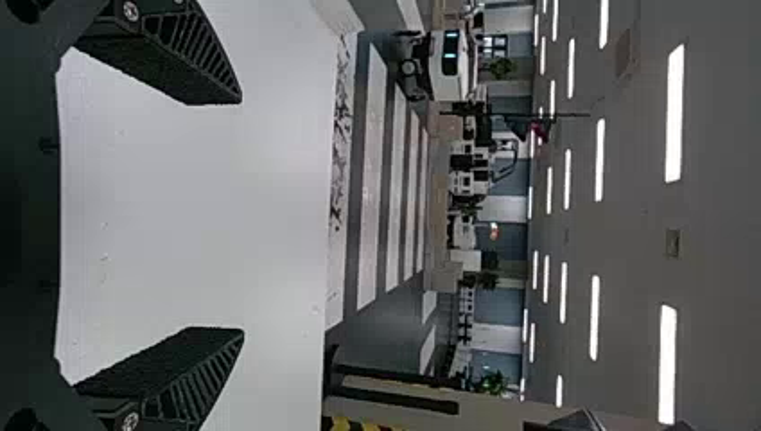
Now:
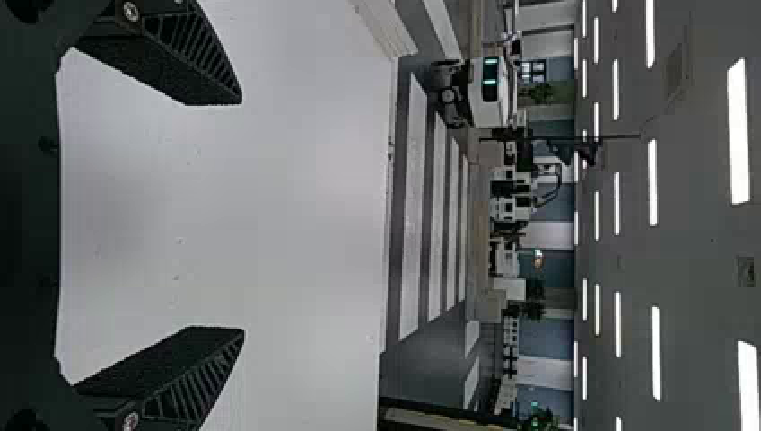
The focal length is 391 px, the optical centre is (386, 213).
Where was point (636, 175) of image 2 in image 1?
[585, 152]
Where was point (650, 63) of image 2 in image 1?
[602, 44]
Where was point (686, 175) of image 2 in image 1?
[629, 153]
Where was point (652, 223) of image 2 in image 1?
[597, 198]
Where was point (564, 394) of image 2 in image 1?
[513, 357]
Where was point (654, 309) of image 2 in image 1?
[595, 278]
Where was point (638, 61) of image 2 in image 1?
[591, 42]
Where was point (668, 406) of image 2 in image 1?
[603, 365]
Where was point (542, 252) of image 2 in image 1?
[498, 225]
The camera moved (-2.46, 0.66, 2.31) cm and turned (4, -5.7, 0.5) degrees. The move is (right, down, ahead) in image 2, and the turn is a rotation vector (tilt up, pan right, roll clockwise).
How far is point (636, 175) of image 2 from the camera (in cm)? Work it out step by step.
Match in image 1: (585, 152)
Lens distortion: small
Corrected for the turn = (585, 152) rotated by (-4, 5.7, -0.5) degrees = (634, 175)
Shift in x = 634 - 636 = -2 px, too small to triangulate
Depth ~ 650.5 cm
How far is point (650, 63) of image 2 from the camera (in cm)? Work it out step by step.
Match in image 1: (602, 44)
Lens distortion: small
Corrected for the turn = (602, 44) rotated by (-4, 5.7, -0.5) degrees = (647, 64)
Shift in x = 647 - 650 = -3 px, too small to triangulate
Depth ~ 568.6 cm
